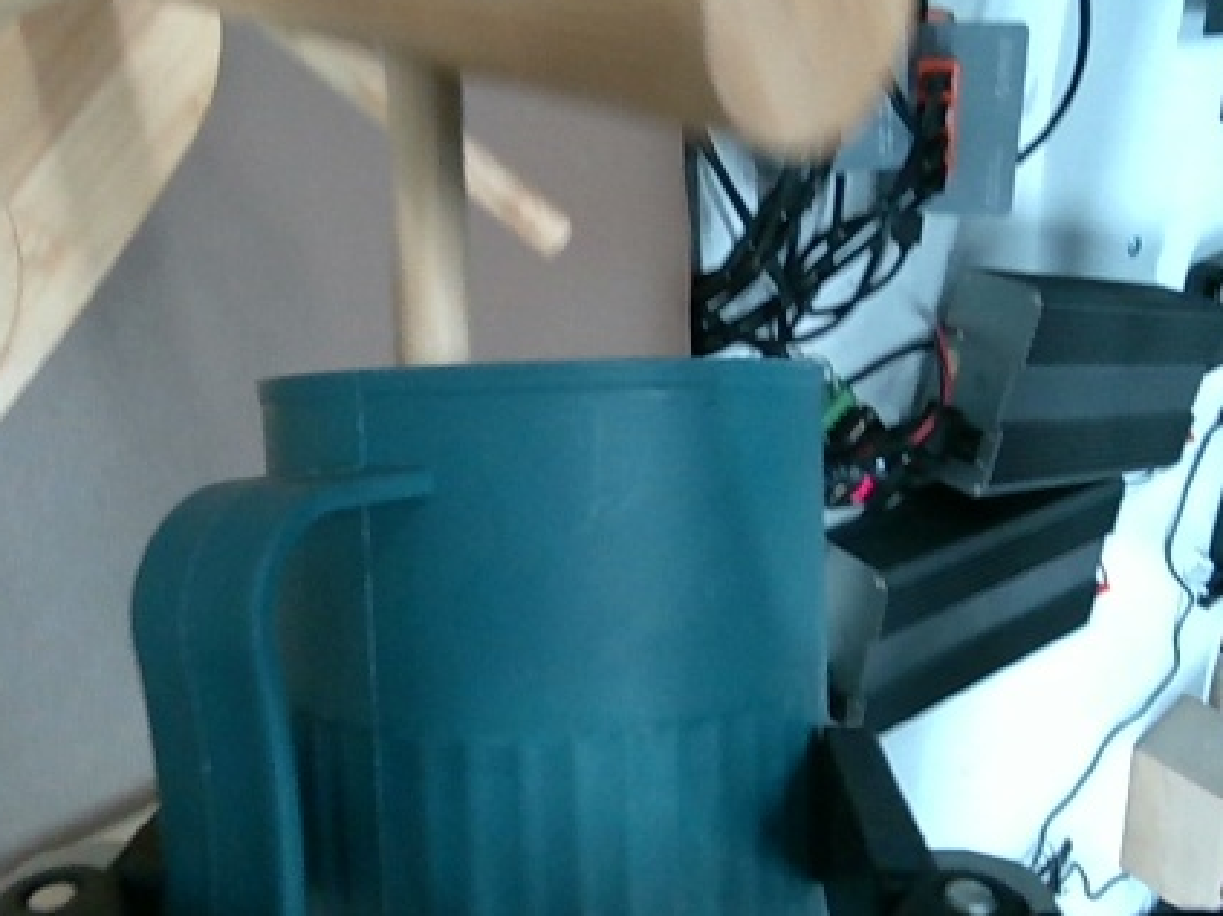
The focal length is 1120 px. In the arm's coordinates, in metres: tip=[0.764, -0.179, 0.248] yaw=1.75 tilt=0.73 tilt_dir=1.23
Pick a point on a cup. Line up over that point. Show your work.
Cup: at (553, 692)
Spot straight below the gripper: (84, 329)
Offset right in the picture ≈ -0.016 m, ignoring height (the point only appears right of the landing spot because of the viewpoint)
Offset up in the picture ≈ 0.047 m, ignoring height (the point only appears below the landing spot because of the viewpoint)
Picture right, in the arm's axes = (cos(yaw), sin(yaw)) = (cos(1.75), sin(1.75)) = (-0.178, 0.984)
Picture up, in the arm's axes = (-sin(yaw), cos(yaw)) = (-0.984, -0.178)
Move = offset right × picture right + offset up × picture up = -0.016 × (-0.178, 0.984) + 0.047 × (-0.984, -0.178) = (-0.043, -0.024) m
New position = tip + move = (0.764, -0.179) + (-0.043, -0.024) = (0.721, -0.203) m
Distance to move = √((-0.043)² + (-0.024)²) = 0.049 m
Lined up to begin with (within 0.02 m)? 0.049 ≥ 0.02, so no
